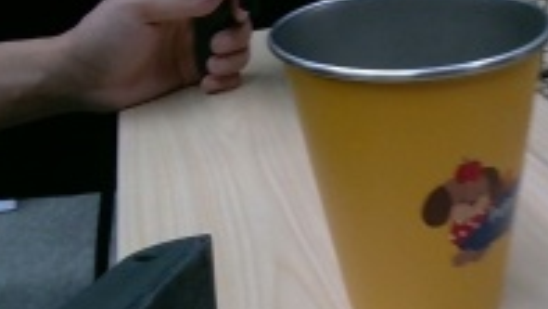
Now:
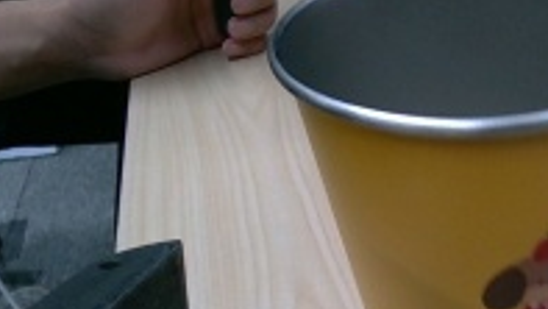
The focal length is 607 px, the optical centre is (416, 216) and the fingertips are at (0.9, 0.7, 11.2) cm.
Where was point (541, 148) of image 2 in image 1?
[456, 90]
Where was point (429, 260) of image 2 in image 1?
[383, 183]
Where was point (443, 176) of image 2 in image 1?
[391, 113]
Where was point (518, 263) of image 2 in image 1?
[445, 183]
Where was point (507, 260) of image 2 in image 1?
[437, 181]
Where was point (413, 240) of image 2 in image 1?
[371, 167]
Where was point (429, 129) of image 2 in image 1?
[381, 75]
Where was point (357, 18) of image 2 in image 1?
[329, 25]
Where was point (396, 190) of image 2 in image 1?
[359, 126]
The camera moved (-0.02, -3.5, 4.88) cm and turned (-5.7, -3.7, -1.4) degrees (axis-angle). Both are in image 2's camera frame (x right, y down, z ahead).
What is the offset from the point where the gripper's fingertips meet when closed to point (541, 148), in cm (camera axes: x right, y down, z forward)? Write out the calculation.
Same point in image 1: (456, 90)
Lens distortion: small
Corrected for the turn = (456, 90) rotated by (5.7, 3.7, 1.4) degrees = (501, 26)
Parallax in y = 26 − 148 = -122 px
Pixels from centre = 26 − 216 = -190 px
Depth = (focal length × move down − pixels from centre × move ahead) / parallax = (607 × (-3.5) − (-190) × 4.88) / (-122) = (-2124.5 − (-927.2)) / (-122) = -1197.3 / (-122) = 9.8 cm
Right of the camera = (x − centre x) × depth / focal length = (541 − 416) × 9.8 / 607 = 2.0 cm
Down from the camera = (y − centre y) × depth / focal length = (148 − 216) × 9.8 / 607 = -1.1 cm
From the fingertips = (right, down, depth) − fingertips = (2.0, -1.1, 9.8) − (0.9, 0.7, 11.2) = (1.1, -1.8, -1.4) cm
Is that point where the fingertips would close? no
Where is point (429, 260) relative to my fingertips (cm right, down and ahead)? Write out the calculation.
Same point in image 1: (383, 183)
Lens distortion: small
Corrected for the turn = (383, 183) rotated by (5.7, 3.7, 1.4) degrees = (424, 122)
Parallax in y = 122 − 260 = -138 px
Pixels from centre = 122 − 216 = -94 px
Depth = (focal length × move down − pixels from centre × move ahead) / parallax = (607 × (-3.5) − (-94) × 4.88) / (-138) = (-2124.5 − (-458.72)) / (-138) = -1665.78 / (-138) = 12.1 cm
Right of the camera = (x − centre x) × depth / focal length = (429 − 416) × 12.1 / 607 = 0.3 cm
Down from the camera = (y − centre y) × depth / focal length = (260 − 216) × 12.1 / 607 = 0.9 cm
From the fingertips = (right, down, depth) − fingertips = (0.3, 0.9, 12.1) − (0.9, 0.7, 11.2) = (-0.6, 0.2, 0.9) cm
Is that point where the fingertips would close? maybe
